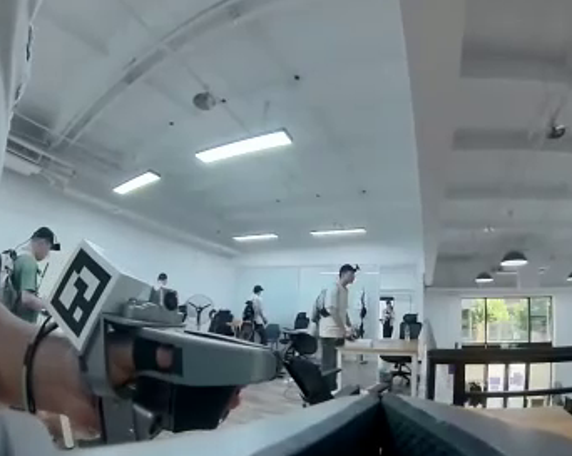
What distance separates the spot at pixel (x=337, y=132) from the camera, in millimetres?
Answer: It's 3632mm away.
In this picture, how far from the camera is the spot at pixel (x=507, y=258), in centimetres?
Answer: 332.0cm, roughly.
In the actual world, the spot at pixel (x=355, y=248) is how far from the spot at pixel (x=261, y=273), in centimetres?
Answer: approx 248.8cm
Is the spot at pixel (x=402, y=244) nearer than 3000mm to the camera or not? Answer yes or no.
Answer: no
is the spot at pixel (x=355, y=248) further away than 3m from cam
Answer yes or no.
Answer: yes
